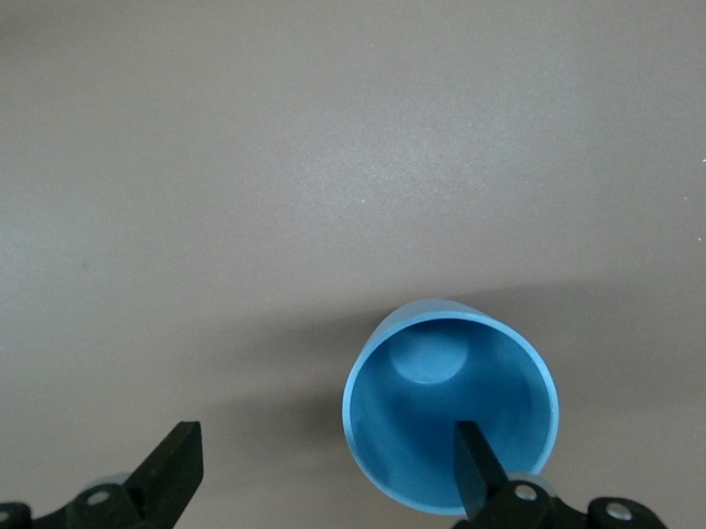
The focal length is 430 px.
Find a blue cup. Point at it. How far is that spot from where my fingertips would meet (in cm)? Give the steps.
Where the fingertips would meet: pixel (329, 430), depth ≈ 16.4 cm
Blue cup: pixel (439, 364), depth ≈ 25.4 cm
Forward = object depth - fingertip depth = 25.4 - 16.4 = 9.0 cm
Right of the fingertips ≈ 6.0 cm
Down from the fingertips ≈ -0.6 cm
Total distance = √(forward² + right² + down²) = √(9.0² + 6.0² + (-0.6)²) = 10.8 cm
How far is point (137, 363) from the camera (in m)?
0.268
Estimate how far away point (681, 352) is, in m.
0.241
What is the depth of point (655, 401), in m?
0.244
